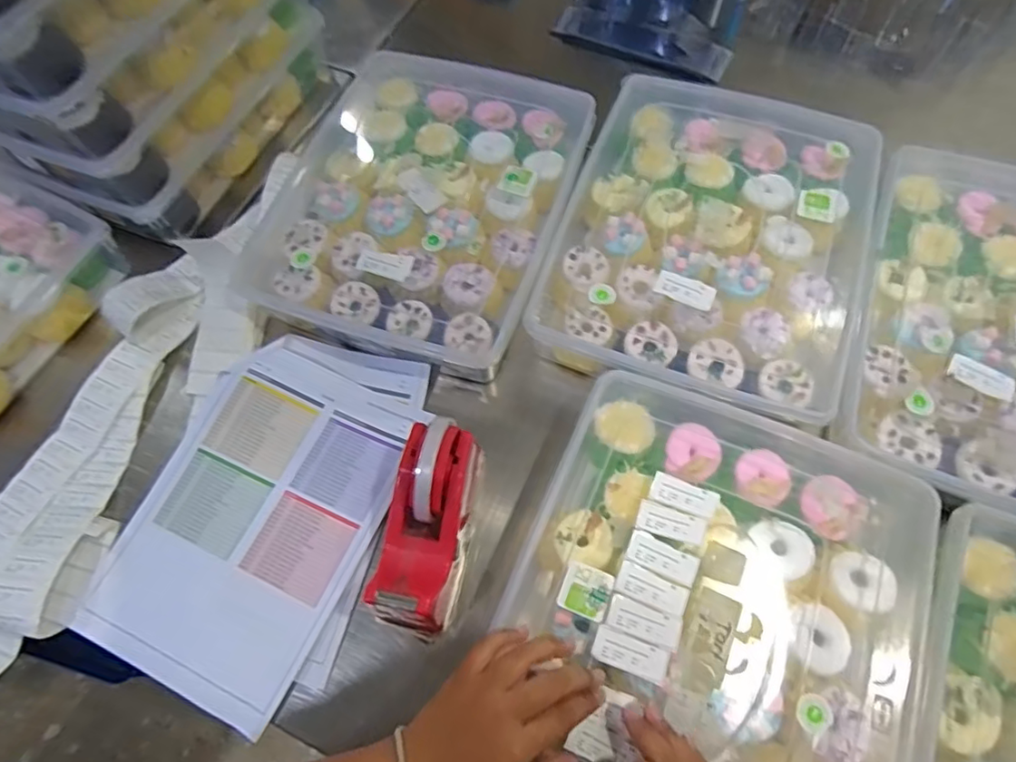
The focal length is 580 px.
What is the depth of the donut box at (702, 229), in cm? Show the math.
Edges: (562, 215), (860, 288)
True span ≈ 31.7 cm
Span in pixels = √((860 − 562)² + (288 − 215)²) = 307 px
Distance from the camera = focal length × true span / span in pixels = 580 × 31.7 / 307 = 59.9 cm
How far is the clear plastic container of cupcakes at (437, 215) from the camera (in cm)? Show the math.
Edges: (469, 65), (356, 346)
True span ≈ 33.8 cm
Span in pixels = √((469 − 356)² + (346 − 65)²) = 303 px
Distance from the camera = focal length × true span / span in pixels = 580 × 33.8 / 303 = 64.7 cm
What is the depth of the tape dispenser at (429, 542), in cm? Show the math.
Edges: (452, 420), (395, 625)
True span ≈ 17.4 cm
Span in pixels = √((452 − 395)² + (625 − 420)²) = 213 px
Distance from the camera = focal length × true span / span in pixels = 580 × 17.4 / 213 = 47.4 cm
